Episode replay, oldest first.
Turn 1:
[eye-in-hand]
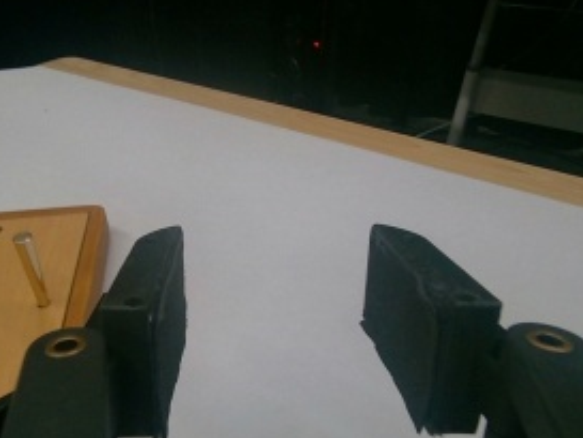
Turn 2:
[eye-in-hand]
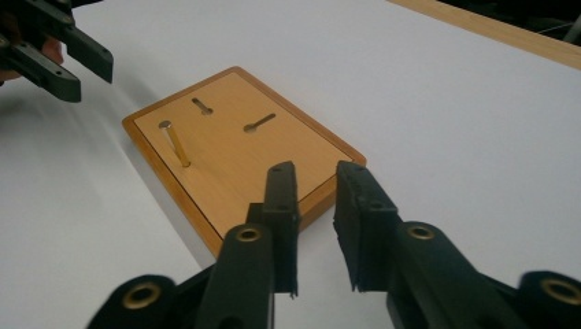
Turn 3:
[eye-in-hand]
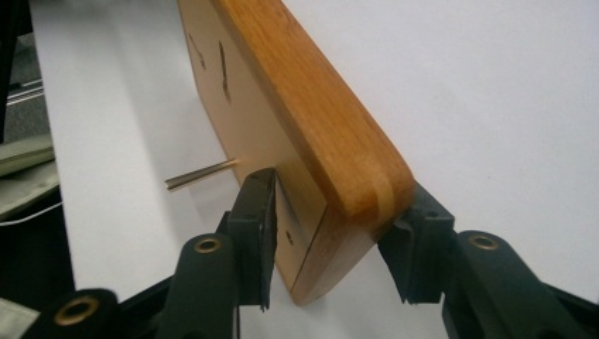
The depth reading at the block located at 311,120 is 7.2 centimeters.
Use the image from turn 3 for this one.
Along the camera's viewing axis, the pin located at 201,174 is 17.9 centimeters out.
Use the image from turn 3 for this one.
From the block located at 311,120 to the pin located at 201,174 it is 12.3 centimeters.
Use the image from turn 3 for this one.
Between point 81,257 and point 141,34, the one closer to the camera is point 81,257.
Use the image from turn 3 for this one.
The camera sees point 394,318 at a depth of 16.4 centimeters.
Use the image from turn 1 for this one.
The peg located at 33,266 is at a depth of 19.2 centimeters.
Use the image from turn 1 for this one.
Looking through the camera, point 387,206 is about 34.4 centimeters away.
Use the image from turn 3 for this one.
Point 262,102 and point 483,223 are 17.0 centimeters apart.
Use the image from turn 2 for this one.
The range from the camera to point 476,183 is 22.1 centimeters.
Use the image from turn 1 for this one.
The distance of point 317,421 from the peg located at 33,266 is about 14.0 centimeters.
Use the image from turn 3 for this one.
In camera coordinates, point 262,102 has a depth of 8.8 centimeters.
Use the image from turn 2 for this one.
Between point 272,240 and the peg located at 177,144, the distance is 16.1 centimeters.
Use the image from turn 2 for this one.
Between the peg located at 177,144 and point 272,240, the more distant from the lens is the peg located at 177,144.
